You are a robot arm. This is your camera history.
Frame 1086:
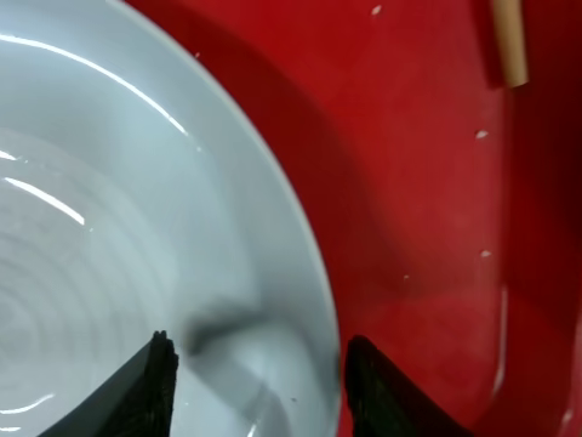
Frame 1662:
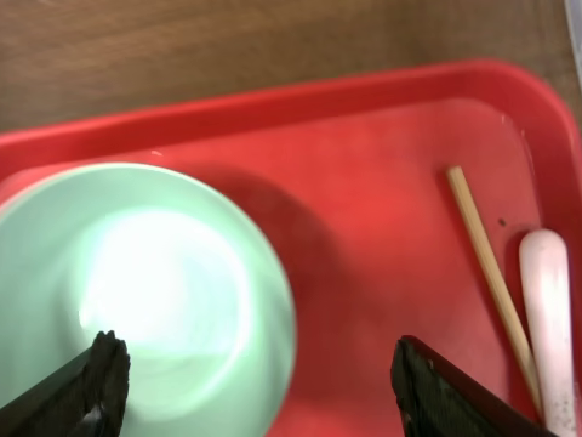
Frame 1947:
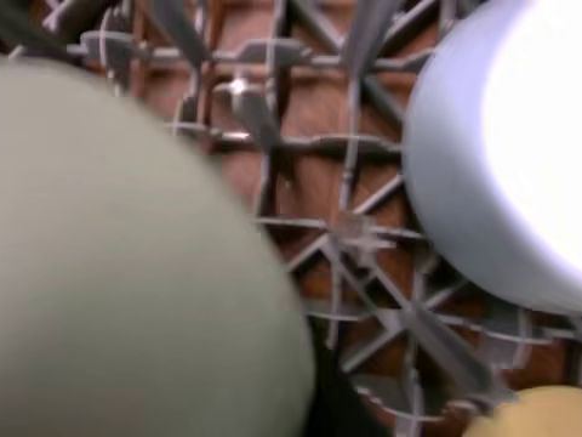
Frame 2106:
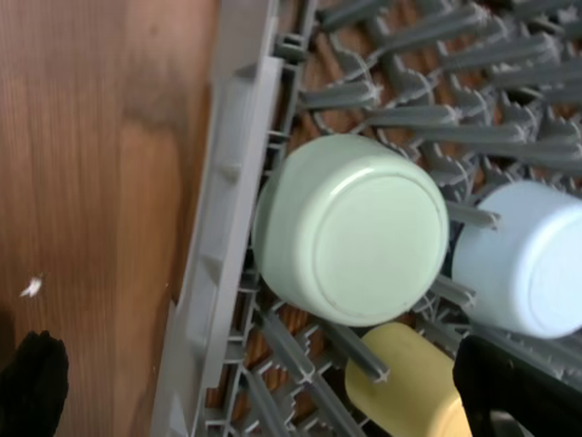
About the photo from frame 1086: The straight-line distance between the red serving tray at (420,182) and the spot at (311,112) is 3 centimetres.
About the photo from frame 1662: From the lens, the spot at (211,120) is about 18 centimetres away.
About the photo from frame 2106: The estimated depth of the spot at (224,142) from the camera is 20 centimetres.
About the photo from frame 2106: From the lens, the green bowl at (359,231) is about 21 centimetres away.
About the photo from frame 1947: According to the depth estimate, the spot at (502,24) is 11 centimetres from the camera.
